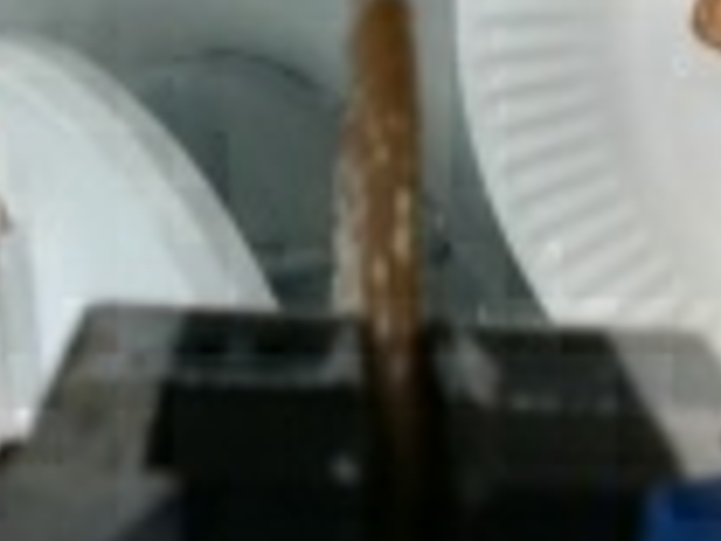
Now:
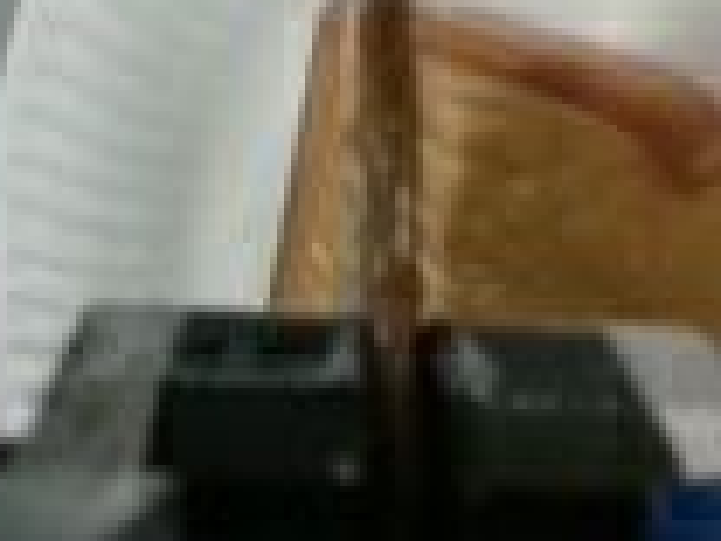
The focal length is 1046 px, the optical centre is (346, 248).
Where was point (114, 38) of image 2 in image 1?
out of view
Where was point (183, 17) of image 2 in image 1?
out of view
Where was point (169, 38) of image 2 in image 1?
out of view
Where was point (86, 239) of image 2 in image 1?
out of view
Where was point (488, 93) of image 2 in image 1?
out of view
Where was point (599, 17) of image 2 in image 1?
out of view
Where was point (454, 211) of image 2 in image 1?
out of view
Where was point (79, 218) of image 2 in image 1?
out of view
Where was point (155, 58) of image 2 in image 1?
out of view
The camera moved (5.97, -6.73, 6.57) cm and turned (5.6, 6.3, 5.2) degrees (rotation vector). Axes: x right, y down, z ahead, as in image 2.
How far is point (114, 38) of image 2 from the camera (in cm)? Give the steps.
In image 1: out of view, so can't triangulate
Estimated depth ≈ 16.7 cm
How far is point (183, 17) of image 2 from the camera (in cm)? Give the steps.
In image 1: out of view, so can't triangulate
Estimated depth ≈ 16.2 cm
